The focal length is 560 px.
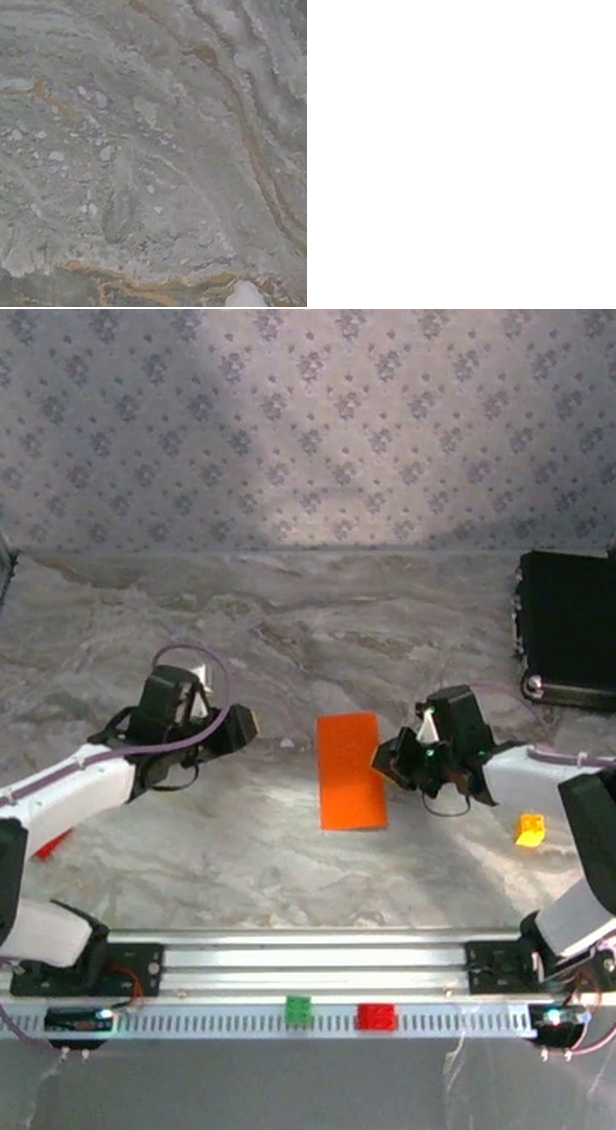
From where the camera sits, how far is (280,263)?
20.2cm

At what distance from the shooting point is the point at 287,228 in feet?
0.678

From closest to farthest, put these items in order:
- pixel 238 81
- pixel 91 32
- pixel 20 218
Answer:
pixel 20 218 < pixel 91 32 < pixel 238 81

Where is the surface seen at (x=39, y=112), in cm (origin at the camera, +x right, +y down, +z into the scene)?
(-3.3, -1.1, 17.4)

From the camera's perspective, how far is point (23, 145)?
0.169 m

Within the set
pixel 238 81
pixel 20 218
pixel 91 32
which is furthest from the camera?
pixel 238 81

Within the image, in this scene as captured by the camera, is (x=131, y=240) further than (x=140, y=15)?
No

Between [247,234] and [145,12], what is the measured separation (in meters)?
0.084

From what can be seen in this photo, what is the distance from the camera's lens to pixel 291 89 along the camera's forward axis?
223mm

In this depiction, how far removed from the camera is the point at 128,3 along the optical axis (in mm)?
197

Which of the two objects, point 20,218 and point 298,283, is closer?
point 20,218

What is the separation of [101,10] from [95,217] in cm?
6.7

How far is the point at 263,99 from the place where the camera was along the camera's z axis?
21.5 cm

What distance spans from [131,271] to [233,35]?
9.7 cm

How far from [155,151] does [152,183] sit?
0.011 metres

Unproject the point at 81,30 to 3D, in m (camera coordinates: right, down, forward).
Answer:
(-0.022, -0.038, 0.186)

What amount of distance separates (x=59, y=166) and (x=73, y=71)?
31 millimetres

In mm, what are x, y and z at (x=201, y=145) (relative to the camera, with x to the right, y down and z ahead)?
(17, -2, 197)

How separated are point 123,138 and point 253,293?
0.070 m

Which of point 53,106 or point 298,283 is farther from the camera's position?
point 298,283

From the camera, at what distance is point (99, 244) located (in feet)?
0.567

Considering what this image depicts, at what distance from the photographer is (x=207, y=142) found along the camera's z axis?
19.9cm

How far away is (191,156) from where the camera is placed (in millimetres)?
194
